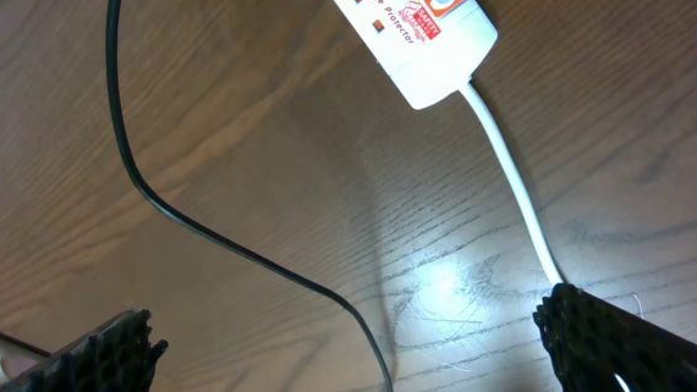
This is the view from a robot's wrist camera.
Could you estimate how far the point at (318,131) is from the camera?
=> 11.8 inches
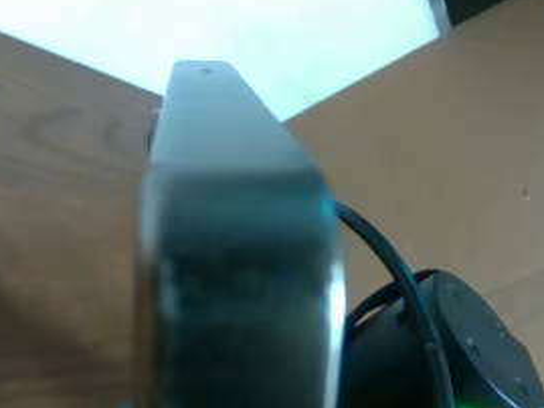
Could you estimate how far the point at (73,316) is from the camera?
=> 20.1 inches
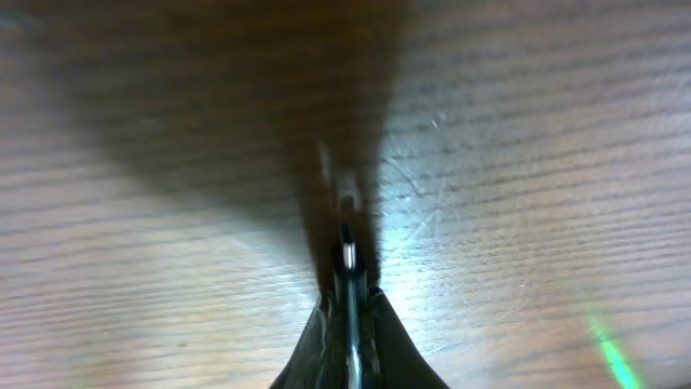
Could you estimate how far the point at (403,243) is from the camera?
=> 3.2 inches
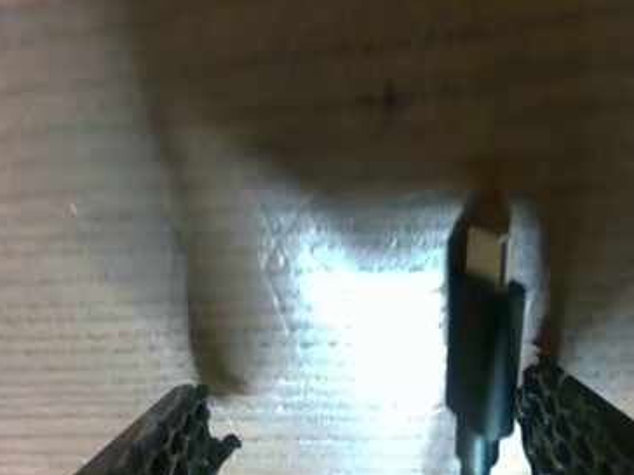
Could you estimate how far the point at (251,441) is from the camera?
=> 4.4 inches
